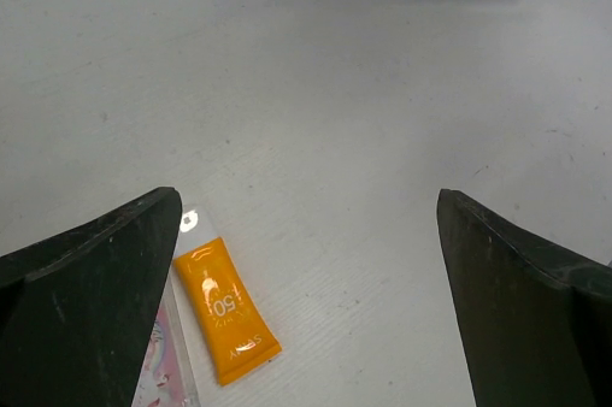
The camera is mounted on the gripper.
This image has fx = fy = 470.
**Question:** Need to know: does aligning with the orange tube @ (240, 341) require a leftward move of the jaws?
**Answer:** yes

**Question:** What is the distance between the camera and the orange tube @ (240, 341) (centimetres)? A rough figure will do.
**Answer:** approx. 31 centimeters

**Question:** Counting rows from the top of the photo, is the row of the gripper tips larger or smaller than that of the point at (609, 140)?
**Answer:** larger

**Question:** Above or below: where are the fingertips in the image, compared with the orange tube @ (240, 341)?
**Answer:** above

